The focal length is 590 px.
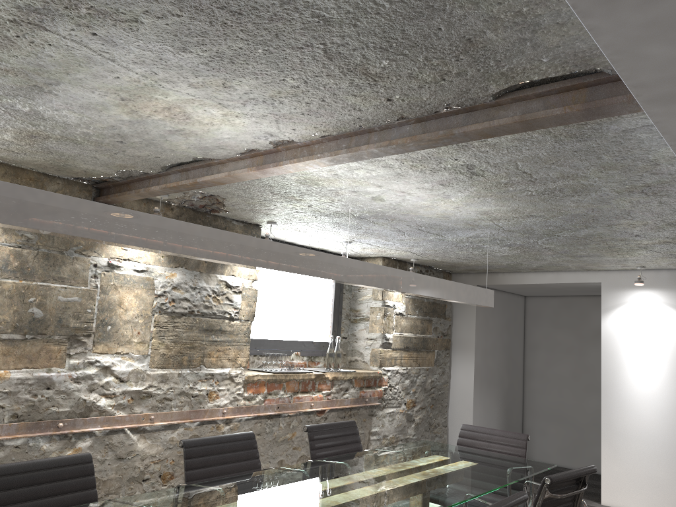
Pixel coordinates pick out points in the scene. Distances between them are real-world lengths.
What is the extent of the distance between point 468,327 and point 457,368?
1.52 feet

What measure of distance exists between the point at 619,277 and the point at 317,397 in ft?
10.1

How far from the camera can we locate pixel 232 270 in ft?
13.5

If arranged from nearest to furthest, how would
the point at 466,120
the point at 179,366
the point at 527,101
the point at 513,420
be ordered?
the point at 527,101 → the point at 466,120 → the point at 179,366 → the point at 513,420

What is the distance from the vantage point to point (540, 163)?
96.2 inches

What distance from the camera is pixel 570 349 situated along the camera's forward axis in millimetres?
7012

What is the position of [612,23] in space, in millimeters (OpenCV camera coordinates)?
(524, -439, 1118)

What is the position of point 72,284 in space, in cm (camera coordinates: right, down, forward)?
(-147, 17, 323)

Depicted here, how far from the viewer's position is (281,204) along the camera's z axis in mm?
3553

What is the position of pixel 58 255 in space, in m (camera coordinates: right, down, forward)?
(-1.52, 0.01, 3.18)

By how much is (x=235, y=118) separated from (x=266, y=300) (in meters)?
2.90

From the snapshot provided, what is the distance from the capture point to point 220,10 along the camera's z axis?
55.8 inches

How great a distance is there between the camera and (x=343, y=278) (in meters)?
2.64

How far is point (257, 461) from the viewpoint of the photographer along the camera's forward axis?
3136 millimetres

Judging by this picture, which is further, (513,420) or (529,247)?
(513,420)

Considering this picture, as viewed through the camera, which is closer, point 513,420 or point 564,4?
point 564,4

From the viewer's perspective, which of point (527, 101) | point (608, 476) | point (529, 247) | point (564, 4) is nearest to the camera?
point (564, 4)

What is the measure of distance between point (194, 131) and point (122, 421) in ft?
6.34

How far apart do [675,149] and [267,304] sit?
3.59 meters

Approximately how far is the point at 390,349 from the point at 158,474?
259 cm

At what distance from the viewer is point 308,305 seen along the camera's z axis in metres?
5.30

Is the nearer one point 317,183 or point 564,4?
point 564,4

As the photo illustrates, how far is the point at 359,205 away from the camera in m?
3.45
